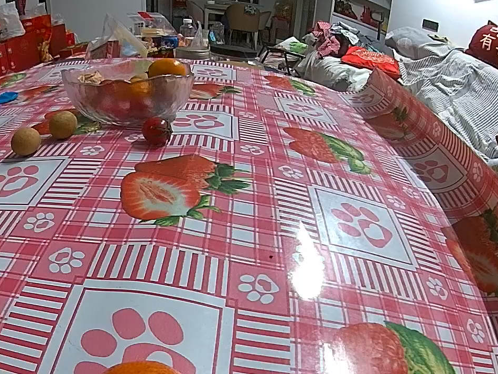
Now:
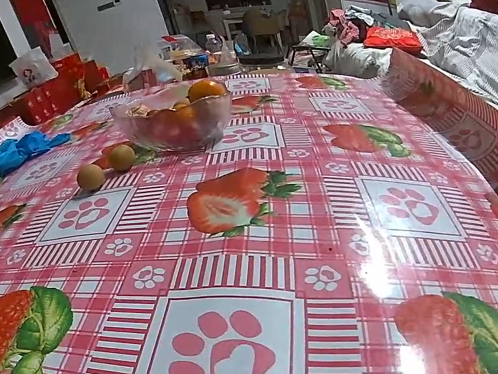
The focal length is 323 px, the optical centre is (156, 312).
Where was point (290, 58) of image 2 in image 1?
[262, 57]
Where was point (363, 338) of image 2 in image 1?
[294, 361]
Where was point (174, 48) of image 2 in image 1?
[147, 25]
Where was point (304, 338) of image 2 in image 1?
[230, 353]
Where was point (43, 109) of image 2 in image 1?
[1, 65]
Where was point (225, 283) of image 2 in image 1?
[149, 278]
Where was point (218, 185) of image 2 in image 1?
[159, 168]
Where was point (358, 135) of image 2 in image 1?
[319, 143]
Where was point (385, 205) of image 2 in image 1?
[336, 219]
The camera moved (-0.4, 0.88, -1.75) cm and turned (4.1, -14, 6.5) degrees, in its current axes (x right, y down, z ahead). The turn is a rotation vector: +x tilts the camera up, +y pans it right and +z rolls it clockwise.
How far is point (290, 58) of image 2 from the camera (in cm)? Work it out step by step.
In image 1: (262, 57)
Lens distortion: too large to triangulate
Estimated depth ≈ 159.7 cm
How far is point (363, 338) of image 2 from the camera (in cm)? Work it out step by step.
In image 1: (294, 361)
Lens distortion: too large to triangulate
Estimated depth ≈ 12.4 cm
